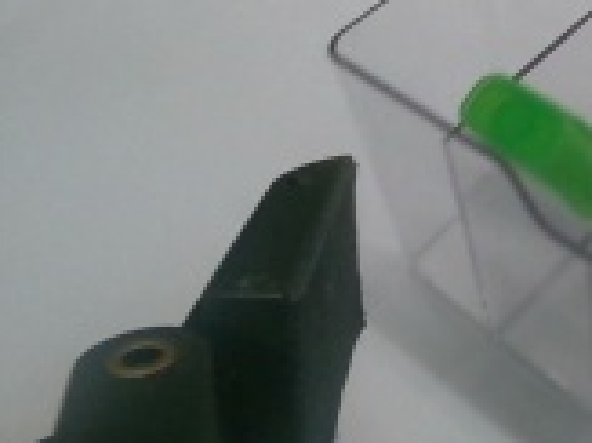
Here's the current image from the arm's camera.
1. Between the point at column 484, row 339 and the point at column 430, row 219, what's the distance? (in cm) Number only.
5.4
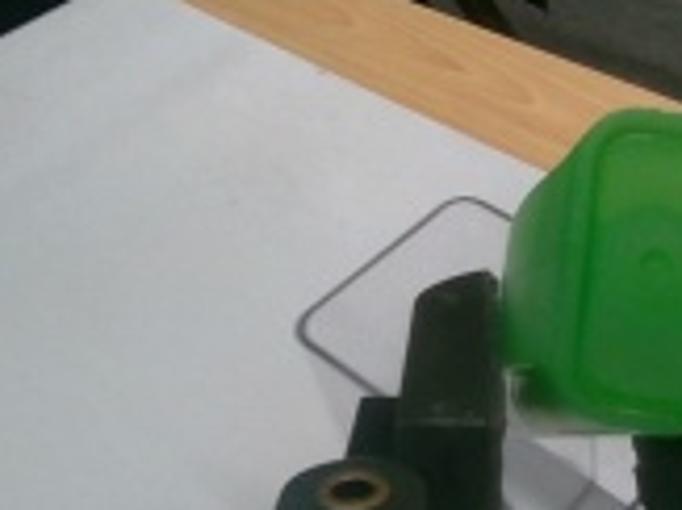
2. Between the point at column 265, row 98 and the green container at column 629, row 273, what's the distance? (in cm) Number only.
41.9
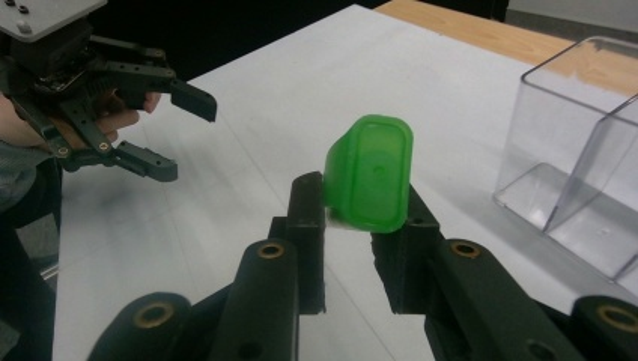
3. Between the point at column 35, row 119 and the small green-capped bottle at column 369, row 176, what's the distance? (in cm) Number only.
23.6
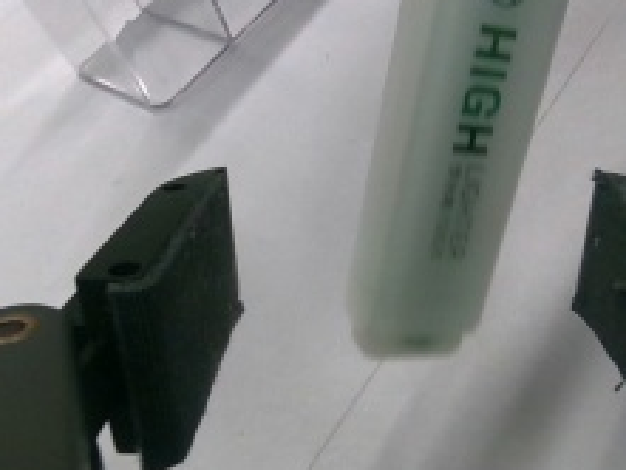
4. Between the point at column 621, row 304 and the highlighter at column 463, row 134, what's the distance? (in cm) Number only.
3.9
